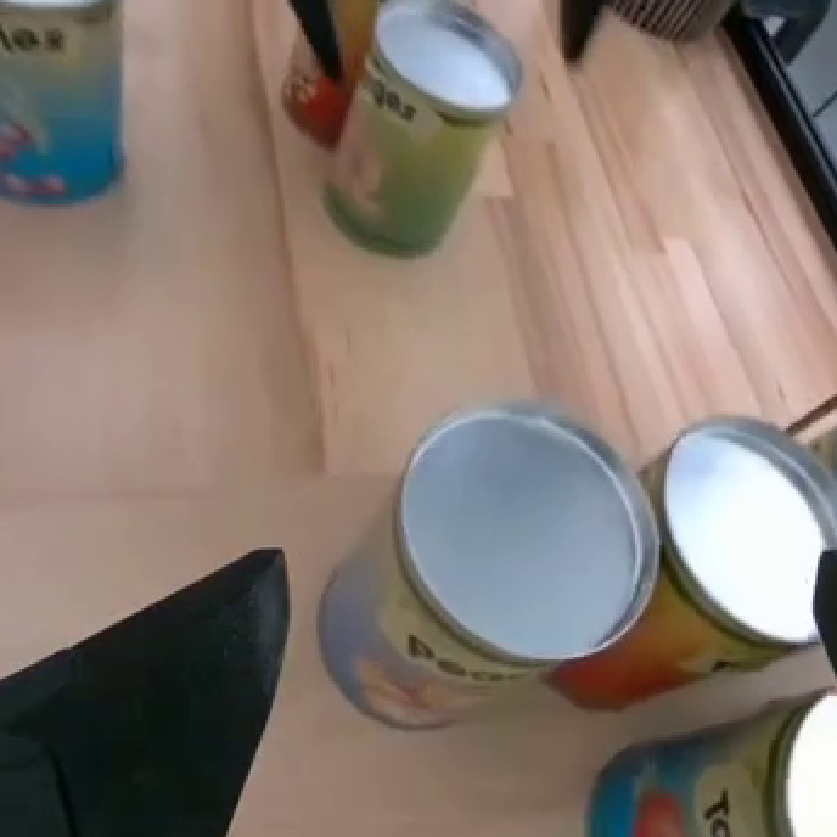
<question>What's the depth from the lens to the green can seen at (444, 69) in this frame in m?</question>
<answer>0.329</answer>
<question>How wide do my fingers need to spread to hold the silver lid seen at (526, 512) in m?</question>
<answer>0.066</answer>
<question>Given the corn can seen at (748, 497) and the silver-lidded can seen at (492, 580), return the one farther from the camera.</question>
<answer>corn can</answer>
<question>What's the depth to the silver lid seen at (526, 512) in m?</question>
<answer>0.196</answer>
